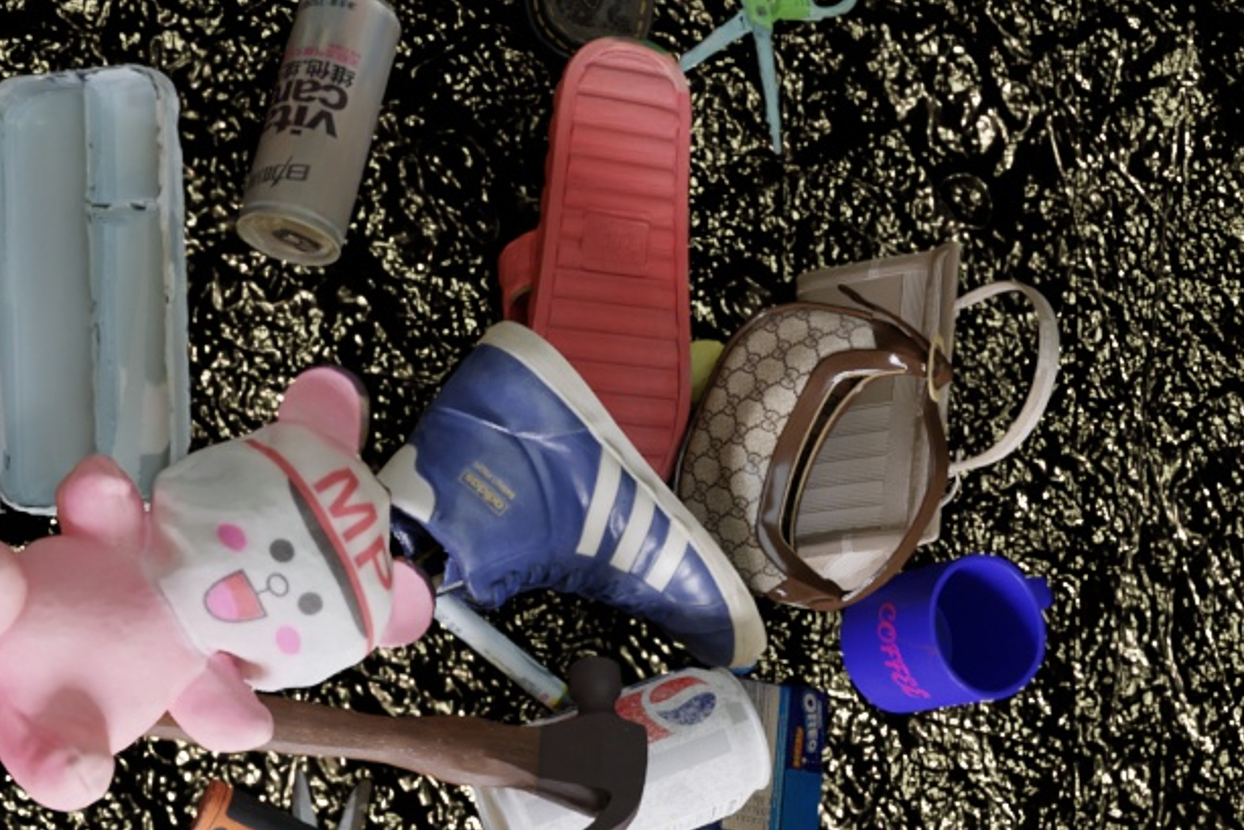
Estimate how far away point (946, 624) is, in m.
1.01
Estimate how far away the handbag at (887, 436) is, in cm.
99.3
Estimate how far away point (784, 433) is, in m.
0.94
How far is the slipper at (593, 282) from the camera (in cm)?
99.5
